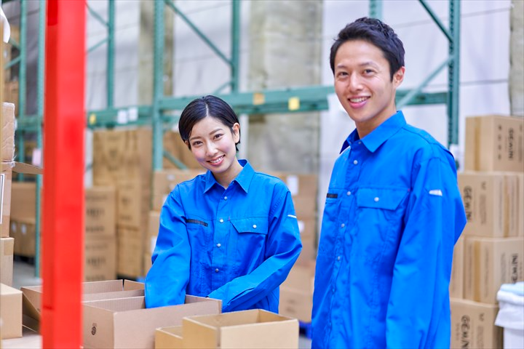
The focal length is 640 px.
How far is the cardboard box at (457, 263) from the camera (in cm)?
382.0
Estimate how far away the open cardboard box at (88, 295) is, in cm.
192.1
